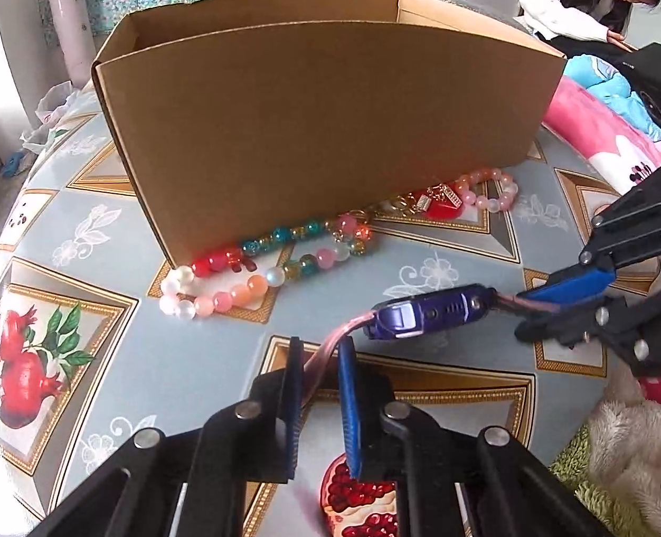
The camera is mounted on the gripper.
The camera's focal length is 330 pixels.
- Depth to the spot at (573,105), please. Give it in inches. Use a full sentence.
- The spot at (573,105) is at a depth of 13.3 in.
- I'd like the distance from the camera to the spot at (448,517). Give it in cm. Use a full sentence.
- From the lens, the spot at (448,517) is about 4.5 cm away.
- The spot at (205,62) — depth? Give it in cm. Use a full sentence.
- The spot at (205,62) appears at a camera distance of 8.9 cm.
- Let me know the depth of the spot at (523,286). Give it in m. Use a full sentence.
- Measured from the camera, the spot at (523,286) is 0.173 m away.
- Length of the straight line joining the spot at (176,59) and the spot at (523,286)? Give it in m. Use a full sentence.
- In the real scene, the spot at (176,59) and the spot at (523,286) are separated by 0.207 m, point to point.
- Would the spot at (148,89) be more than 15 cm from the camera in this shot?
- nope
